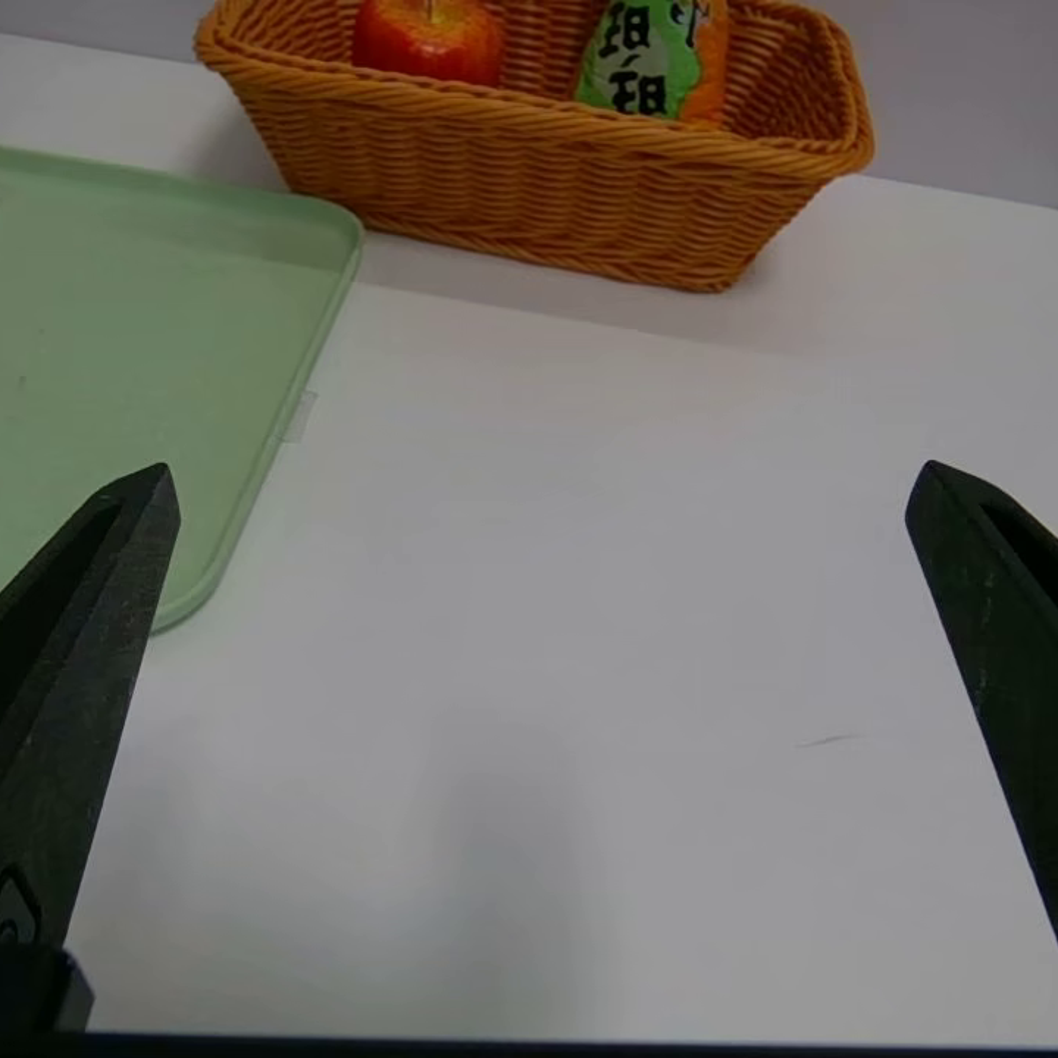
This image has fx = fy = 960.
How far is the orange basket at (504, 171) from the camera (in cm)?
41.5
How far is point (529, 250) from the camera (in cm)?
46.1
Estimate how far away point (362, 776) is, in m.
0.267
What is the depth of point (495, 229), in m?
0.455
